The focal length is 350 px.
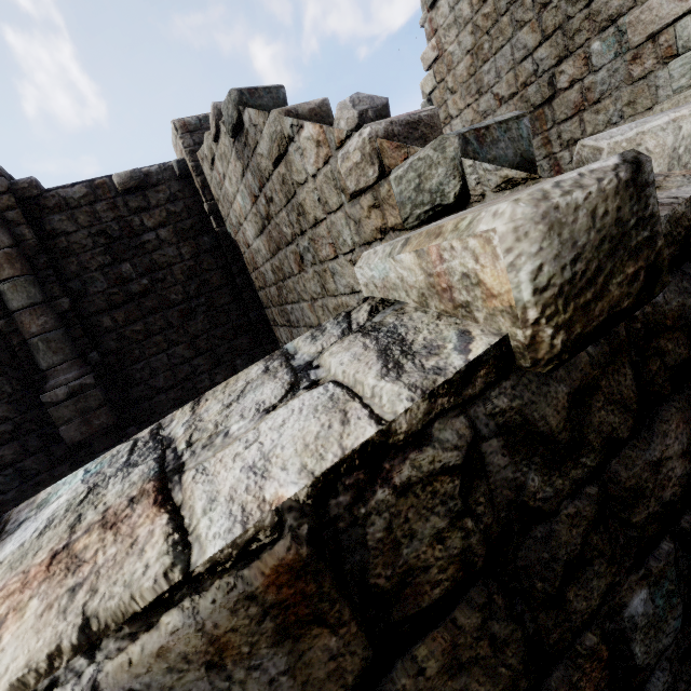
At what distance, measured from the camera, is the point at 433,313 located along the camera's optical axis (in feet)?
3.60

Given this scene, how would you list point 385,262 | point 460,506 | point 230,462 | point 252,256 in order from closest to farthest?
point 230,462
point 460,506
point 385,262
point 252,256

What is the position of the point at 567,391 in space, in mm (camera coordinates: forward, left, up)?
(1018, -653, -135)

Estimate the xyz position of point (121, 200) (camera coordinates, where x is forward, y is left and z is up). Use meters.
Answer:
(8.36, 5.42, 3.51)

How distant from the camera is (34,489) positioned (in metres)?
7.96

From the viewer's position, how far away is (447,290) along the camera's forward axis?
1024 mm

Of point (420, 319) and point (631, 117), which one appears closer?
point (420, 319)

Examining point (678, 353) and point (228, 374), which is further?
point (228, 374)

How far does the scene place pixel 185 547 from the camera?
657 millimetres

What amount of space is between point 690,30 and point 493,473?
6.34 meters

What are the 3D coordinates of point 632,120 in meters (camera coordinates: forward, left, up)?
(4.99, -4.14, 3.25)

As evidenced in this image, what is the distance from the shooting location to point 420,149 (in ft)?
8.39

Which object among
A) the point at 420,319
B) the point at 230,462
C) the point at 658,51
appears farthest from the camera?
the point at 658,51

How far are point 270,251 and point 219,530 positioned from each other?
6.33 metres

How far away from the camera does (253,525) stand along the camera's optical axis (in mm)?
655

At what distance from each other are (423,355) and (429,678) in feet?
2.65

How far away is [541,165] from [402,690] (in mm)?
7924

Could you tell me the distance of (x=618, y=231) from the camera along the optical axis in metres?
0.93

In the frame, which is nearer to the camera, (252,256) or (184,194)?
(252,256)

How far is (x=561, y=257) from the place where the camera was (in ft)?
2.79

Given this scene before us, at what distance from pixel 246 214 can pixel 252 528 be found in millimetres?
7142

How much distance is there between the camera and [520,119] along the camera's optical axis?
2535 millimetres

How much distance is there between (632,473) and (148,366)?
9682mm
